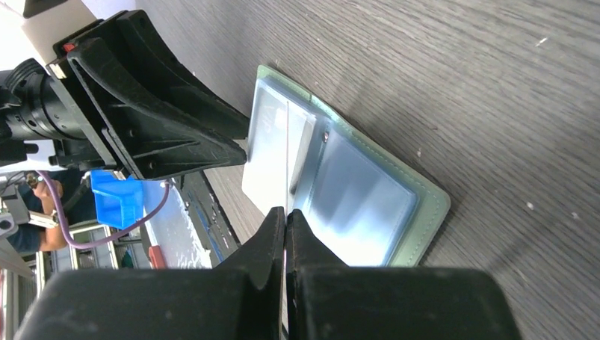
[INFO] the spot at (238, 90) distance from viewpoint: 27.6cm
[INFO] the spot at (56, 267) distance from viewpoint: 364.4cm
[INFO] the spot at (90, 63) distance from viewpoint: 18.0cm
